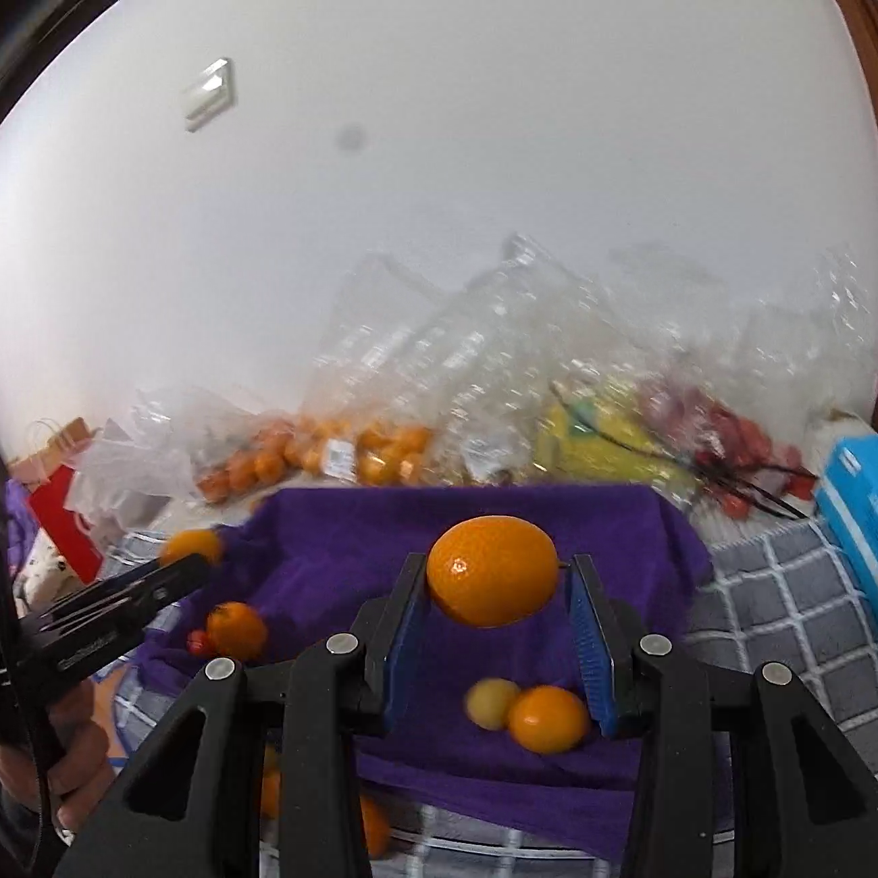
Using screen coordinates where y increases downward, is the dy needed to move a cursor from the orange seen at [492, 568] to the yellow fruit seen at [489, 702] negative or positive? Return JSON. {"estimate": "positive"}
Considering only the yellow fruit seen at [489, 702] and the orange seen at [492, 568], is the orange seen at [492, 568] in the background or the foreground? Return JSON. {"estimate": "the foreground"}
